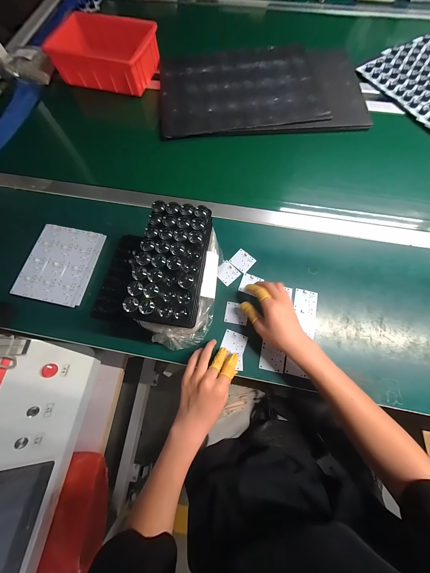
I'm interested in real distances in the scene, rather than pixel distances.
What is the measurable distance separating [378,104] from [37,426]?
4.022ft

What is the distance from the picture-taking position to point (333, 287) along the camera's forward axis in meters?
0.427

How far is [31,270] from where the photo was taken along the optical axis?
44.0 centimetres

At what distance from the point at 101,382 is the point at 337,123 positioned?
3.273ft

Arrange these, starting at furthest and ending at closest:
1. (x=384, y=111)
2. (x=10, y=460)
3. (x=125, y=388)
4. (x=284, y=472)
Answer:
(x=125, y=388)
(x=384, y=111)
(x=10, y=460)
(x=284, y=472)

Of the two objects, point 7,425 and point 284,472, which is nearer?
point 284,472

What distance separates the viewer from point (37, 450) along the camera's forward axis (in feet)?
1.425

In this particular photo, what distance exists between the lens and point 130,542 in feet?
0.860

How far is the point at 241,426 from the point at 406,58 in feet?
3.805

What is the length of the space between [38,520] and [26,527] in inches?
1.07

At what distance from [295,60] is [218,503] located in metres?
1.140

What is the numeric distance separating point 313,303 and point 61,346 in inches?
23.47

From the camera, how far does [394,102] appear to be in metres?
0.572

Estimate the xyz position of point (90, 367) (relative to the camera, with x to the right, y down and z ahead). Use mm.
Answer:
(-330, 213, 520)

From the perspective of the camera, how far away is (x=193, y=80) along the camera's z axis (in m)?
0.608

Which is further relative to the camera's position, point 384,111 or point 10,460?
point 384,111

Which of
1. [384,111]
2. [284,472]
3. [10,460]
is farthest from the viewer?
[384,111]

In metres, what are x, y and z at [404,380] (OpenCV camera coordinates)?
(0.354, 0.176, 0.369)

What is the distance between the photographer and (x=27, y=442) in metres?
0.427

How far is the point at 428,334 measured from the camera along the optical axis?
1.291 ft

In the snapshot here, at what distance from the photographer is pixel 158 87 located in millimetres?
620

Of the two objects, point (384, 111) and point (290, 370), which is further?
point (384, 111)

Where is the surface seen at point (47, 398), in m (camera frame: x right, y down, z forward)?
(-0.390, 0.261, 0.459)
